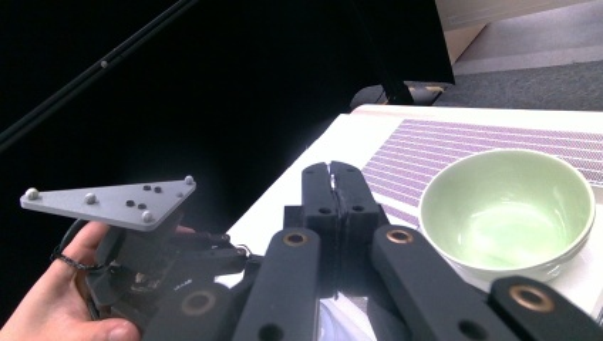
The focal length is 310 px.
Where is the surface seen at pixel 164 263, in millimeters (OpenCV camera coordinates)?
(-96, 67, 217)

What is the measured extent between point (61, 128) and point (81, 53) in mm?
254

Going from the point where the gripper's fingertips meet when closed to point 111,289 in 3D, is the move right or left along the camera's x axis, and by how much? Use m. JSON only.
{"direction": "left", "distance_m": 0.124}

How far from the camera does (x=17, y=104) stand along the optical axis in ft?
3.079

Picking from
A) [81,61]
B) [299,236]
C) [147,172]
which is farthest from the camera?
[147,172]

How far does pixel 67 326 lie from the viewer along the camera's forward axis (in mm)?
180

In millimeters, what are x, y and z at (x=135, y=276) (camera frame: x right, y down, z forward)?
(-108, 70, 201)

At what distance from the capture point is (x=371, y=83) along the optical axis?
5.693 ft

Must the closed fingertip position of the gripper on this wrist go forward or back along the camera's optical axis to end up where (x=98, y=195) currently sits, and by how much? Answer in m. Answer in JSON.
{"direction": "forward", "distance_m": 0.070}

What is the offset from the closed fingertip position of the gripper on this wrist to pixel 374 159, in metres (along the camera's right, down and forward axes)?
(0.107, -0.021, 0.372)

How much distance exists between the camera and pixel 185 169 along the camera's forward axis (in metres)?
1.250

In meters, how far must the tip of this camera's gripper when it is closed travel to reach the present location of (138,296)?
0.156

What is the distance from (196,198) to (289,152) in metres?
0.484

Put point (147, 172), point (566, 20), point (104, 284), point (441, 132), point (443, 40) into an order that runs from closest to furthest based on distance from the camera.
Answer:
point (104, 284)
point (441, 132)
point (147, 172)
point (443, 40)
point (566, 20)

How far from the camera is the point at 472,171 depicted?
295mm

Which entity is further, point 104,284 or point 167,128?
point 167,128

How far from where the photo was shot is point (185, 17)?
3.744 ft

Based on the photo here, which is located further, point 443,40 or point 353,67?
point 353,67

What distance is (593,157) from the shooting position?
11.74 inches

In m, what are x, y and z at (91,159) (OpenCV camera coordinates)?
(-0.726, -0.032, 1.066)

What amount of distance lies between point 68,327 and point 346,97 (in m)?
1.606

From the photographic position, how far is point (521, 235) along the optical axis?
28.0 cm

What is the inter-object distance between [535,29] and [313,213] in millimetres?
2056

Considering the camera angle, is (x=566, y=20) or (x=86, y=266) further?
(x=566, y=20)

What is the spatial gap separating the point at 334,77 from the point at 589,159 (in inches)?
54.23

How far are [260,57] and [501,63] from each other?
1.191 meters

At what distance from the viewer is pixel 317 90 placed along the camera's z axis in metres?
1.547
